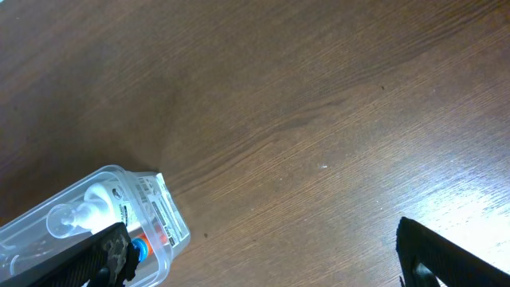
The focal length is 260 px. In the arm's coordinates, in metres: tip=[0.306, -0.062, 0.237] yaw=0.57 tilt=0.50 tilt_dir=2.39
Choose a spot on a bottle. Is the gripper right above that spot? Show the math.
Bottle: at (85, 215)
Where the gripper would land: (279, 180)
Offset right in the picture ≈ -0.181 m
Offset up in the picture ≈ -0.027 m
Picture right, in the arm's axes = (cos(yaw), sin(yaw)) = (cos(0.57), sin(0.57)) = (0.842, 0.540)
Picture up, in the arm's axes = (-sin(yaw), cos(yaw)) = (-0.540, 0.842)
Move = offset right × picture right + offset up × picture up = -0.181 × (0.842, 0.540) + (-0.027) × (-0.540, 0.842) = (-0.138, -0.120) m
Target = tip + move = (0.306, -0.062) + (-0.138, -0.120) = (0.168, -0.182) m
Length of the move = √((-0.138)² + (-0.120)²) = 0.183 m
Lined up (within 0.02 m)? 0.183 ≥ 0.02, so no
